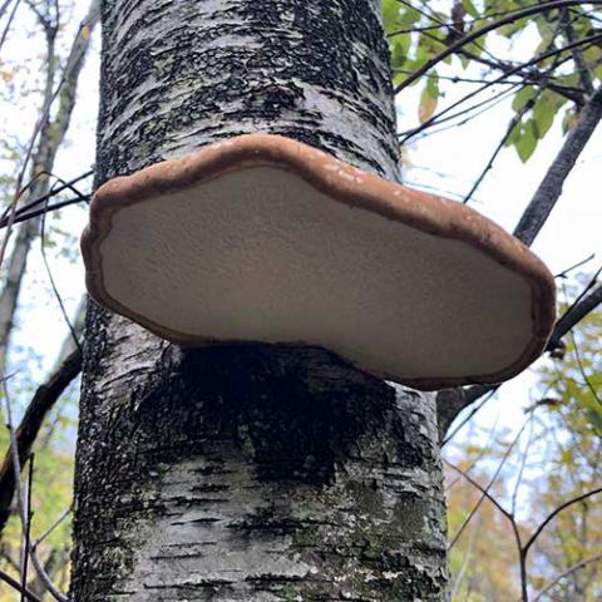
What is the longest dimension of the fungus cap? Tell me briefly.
I'd guess 8.1 inches.
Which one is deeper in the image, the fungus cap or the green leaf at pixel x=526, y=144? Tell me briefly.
I'd go with the green leaf.
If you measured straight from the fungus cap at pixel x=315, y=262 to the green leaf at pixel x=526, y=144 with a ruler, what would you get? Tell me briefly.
Around 20.1 inches.
